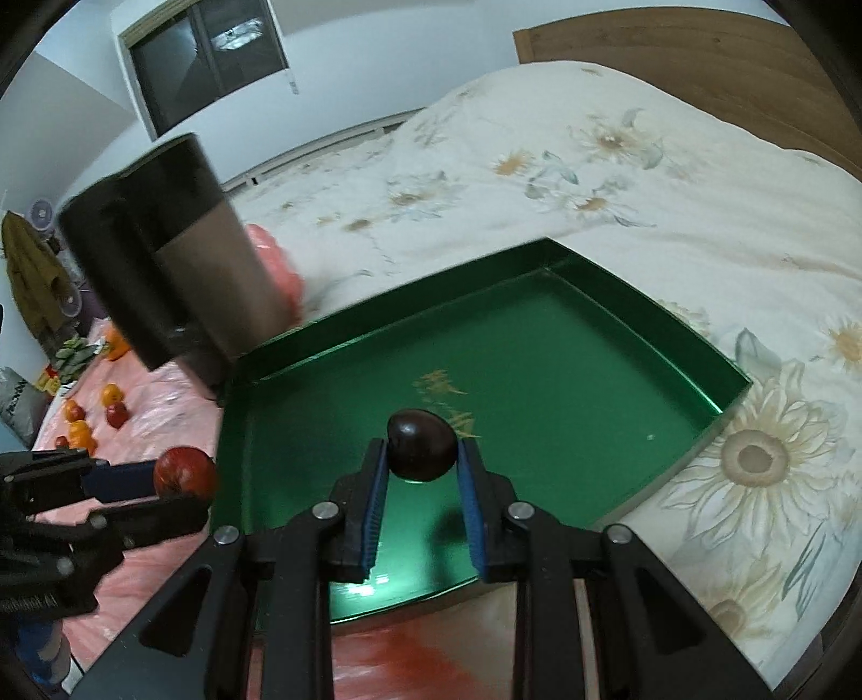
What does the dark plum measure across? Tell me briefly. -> The true width of the dark plum is 0.025 m.
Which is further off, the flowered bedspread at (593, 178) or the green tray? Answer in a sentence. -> Of the flowered bedspread and the green tray, the one sitting further away is the flowered bedspread.
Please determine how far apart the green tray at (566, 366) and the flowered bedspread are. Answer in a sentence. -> The distance from the green tray to the flowered bedspread is 0.364 m.
